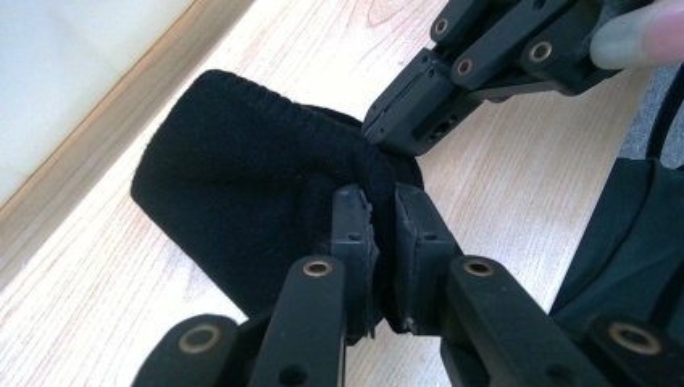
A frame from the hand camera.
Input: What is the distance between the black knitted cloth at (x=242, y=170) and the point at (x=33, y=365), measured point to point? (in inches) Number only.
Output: 4.9
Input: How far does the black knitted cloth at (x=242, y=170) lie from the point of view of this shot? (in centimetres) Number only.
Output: 9.2
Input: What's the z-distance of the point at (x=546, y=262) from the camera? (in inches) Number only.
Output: 5.9
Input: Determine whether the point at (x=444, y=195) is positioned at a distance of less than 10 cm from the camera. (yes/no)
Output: no
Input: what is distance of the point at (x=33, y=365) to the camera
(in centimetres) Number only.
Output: 13.4
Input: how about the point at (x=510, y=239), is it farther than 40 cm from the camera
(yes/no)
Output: no
